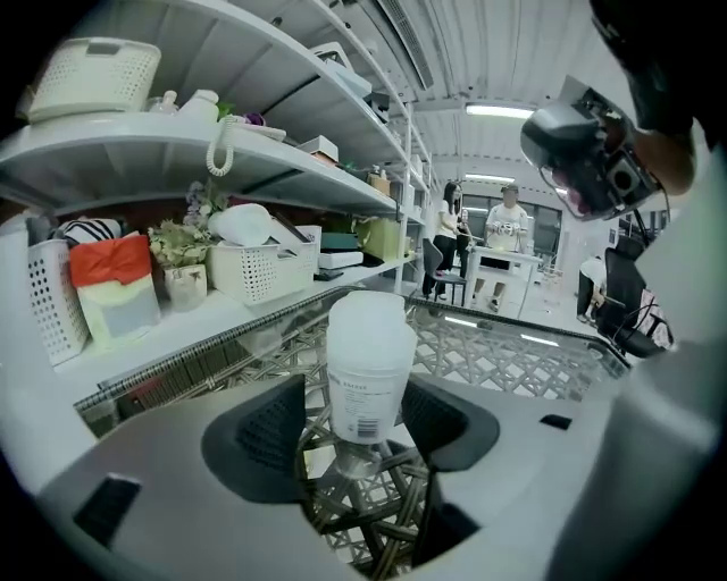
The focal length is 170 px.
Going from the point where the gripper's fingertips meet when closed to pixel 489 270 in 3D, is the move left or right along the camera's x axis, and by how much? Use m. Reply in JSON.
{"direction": "right", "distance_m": 1.212}

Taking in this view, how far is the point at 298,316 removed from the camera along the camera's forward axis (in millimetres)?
268

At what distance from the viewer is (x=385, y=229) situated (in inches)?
41.18

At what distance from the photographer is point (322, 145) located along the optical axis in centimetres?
57.1

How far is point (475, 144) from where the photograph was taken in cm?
234.1

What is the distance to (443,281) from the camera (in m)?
1.592

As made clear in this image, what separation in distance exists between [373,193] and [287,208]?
0.614 meters

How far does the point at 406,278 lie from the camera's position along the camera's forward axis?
7.903ft

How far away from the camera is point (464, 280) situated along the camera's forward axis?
1.606 meters

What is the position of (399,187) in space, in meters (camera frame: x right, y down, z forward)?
(0.344, -0.858, 1.313)

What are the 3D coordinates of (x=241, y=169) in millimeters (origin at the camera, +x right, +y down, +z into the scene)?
(-363, -371, 407)

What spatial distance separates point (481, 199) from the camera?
4.364 meters

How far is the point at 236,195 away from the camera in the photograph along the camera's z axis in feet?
2.346

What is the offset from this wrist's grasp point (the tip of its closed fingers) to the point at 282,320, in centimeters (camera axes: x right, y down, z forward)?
(-12.2, -0.6, 13.3)

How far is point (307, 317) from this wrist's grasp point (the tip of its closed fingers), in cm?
18.1

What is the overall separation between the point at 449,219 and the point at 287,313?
220.7 centimetres

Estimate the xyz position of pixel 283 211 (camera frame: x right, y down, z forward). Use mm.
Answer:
(-499, -514, 1033)

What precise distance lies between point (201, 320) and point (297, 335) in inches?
10.49

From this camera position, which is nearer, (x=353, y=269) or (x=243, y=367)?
(x=243, y=367)

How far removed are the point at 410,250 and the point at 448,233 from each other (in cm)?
69.3

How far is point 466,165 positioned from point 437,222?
2.574 metres

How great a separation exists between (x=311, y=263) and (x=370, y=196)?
20.65 inches

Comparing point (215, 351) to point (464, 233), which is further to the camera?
point (464, 233)

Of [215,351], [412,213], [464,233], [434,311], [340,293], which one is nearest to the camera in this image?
[215,351]

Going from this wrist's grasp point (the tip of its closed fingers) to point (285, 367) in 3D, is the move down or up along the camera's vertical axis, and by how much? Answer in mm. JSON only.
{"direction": "down", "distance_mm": 29}

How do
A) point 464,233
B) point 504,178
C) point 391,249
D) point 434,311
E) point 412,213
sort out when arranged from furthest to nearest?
point 504,178
point 464,233
point 412,213
point 391,249
point 434,311

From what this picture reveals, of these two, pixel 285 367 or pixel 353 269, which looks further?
pixel 353 269
